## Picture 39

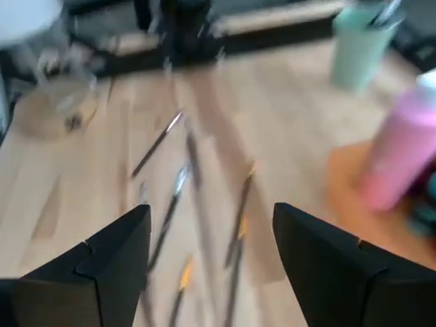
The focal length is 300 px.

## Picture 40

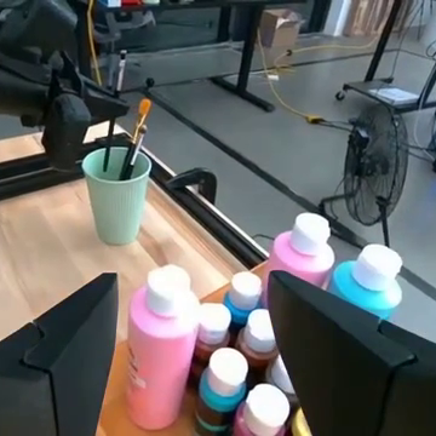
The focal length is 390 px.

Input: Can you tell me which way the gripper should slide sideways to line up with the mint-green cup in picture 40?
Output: Left
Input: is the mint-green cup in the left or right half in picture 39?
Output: Right
